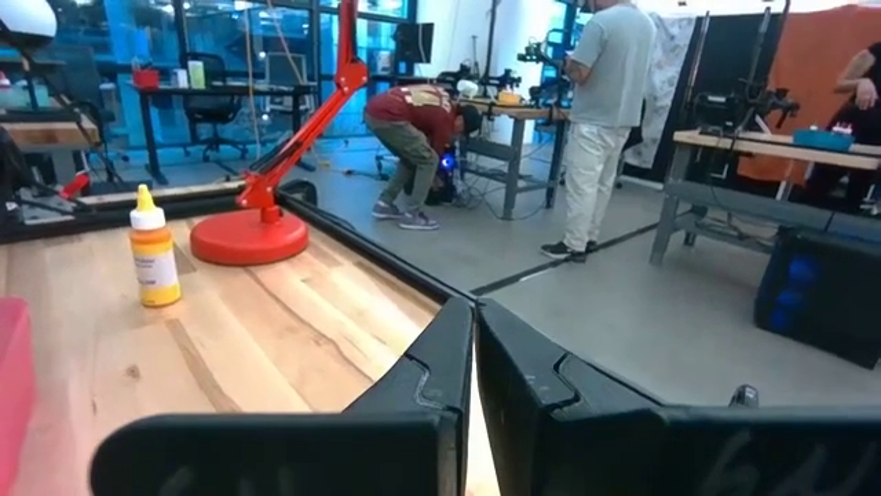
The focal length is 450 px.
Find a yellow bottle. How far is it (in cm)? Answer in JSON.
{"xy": [152, 240], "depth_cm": 42.5}
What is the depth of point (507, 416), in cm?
7.7
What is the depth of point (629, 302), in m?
2.10
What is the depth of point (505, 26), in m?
3.40
